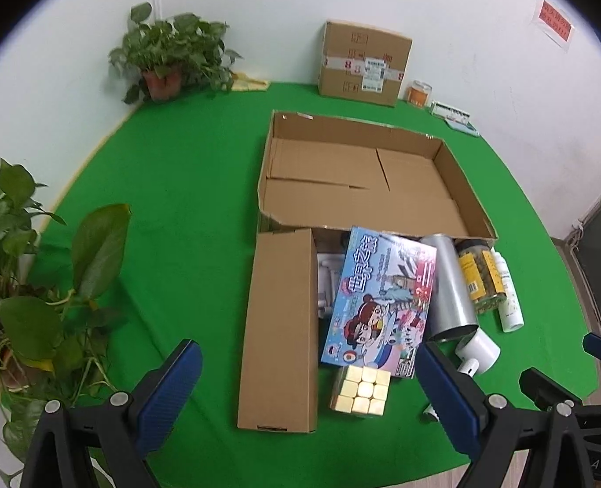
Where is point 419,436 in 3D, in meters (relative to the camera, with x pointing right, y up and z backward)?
(0.169, -0.271, -0.283)

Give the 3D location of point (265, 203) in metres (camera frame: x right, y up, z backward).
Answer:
(-0.064, 0.076, -0.495)

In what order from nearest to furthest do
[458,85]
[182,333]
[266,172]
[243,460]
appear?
1. [243,460]
2. [182,333]
3. [266,172]
4. [458,85]

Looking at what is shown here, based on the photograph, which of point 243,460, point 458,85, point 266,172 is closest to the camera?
point 243,460

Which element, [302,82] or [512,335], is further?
[302,82]

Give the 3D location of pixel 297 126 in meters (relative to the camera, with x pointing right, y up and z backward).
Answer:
(-0.008, 0.272, -0.583)

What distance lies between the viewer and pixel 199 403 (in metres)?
0.293

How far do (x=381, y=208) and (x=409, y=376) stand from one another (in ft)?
1.066

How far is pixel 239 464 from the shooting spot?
0.830 feet

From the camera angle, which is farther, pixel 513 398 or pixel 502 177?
pixel 502 177

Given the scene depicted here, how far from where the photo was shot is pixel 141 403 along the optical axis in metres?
0.059

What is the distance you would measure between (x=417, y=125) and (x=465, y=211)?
0.440m

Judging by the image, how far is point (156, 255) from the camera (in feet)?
1.360

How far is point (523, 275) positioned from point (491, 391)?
0.998ft

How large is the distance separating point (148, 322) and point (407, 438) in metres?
0.411

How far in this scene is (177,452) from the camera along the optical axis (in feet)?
0.812

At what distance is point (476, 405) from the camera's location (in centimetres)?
5.6

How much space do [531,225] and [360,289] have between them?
65.4 centimetres

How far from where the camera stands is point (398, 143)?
621 millimetres

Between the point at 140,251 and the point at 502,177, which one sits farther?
the point at 502,177

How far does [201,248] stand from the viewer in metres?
0.433

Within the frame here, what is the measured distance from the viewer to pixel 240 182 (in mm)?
532

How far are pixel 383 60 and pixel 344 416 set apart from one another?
935mm
